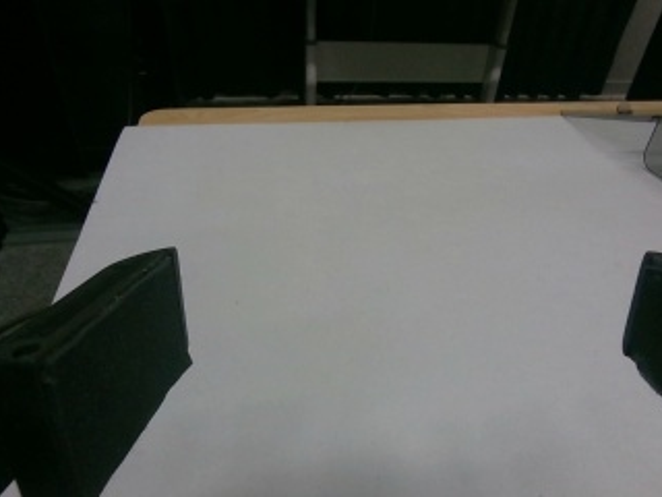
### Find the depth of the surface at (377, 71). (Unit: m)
1.8 m

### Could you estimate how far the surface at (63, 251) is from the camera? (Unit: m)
1.3 m

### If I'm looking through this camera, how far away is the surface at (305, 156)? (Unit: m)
0.4 m

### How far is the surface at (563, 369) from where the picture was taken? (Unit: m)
0.2 m

